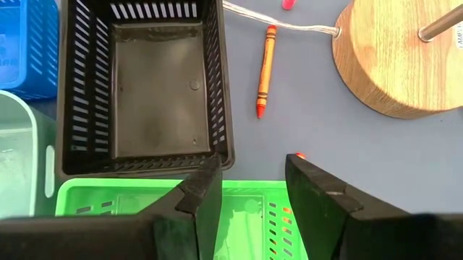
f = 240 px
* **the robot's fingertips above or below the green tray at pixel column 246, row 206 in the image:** above
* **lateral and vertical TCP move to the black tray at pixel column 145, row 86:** left by 8.8 centimetres and up by 1.8 centimetres
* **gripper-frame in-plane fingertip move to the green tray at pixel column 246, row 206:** right by 0.3 centimetres and down by 7.7 centimetres
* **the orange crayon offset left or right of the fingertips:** right by 2.2 centimetres
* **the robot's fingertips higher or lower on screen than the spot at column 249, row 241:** higher
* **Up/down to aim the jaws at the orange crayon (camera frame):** up
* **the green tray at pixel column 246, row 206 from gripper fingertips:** 10.3 centimetres
